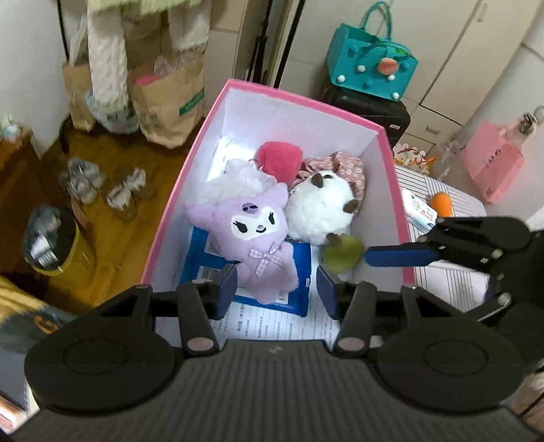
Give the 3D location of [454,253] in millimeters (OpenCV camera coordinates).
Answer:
(129, 24, 148)

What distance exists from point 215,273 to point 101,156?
1.161m

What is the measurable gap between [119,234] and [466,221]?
106.2 centimetres

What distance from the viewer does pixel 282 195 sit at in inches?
10.27

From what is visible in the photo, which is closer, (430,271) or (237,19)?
(430,271)

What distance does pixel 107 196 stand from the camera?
90.8 cm

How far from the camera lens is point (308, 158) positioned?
34.9cm

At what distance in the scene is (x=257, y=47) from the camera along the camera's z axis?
3.405 ft

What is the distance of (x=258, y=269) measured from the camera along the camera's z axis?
22.1 cm

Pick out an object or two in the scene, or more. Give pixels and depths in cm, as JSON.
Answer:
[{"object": "pink box", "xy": [391, 163], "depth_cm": 26.1}, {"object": "purple plush", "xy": [257, 238], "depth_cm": 22.7}, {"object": "blue packet", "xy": [299, 269], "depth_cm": 26.3}, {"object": "white plush", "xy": [319, 210], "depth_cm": 25.9}]

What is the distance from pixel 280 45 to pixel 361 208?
33.19 inches

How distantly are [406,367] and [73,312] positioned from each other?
104.7cm

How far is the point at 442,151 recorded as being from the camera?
1.130 metres

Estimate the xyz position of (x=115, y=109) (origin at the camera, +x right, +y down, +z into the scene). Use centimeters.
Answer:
(-47.8, -33.2, 62.2)

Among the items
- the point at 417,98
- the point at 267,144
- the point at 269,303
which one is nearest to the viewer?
the point at 269,303

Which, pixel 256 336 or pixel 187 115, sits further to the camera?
pixel 187 115

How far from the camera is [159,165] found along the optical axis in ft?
3.547

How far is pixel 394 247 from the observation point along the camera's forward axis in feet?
0.587
